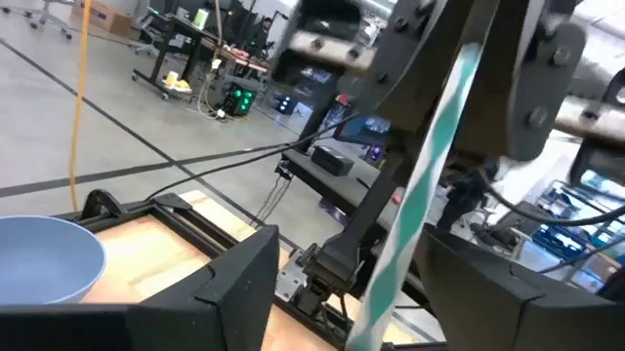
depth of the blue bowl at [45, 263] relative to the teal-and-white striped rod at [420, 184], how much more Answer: 31.8 cm
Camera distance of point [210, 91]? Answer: 449.6 cm
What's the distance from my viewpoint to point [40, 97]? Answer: 250.3 cm
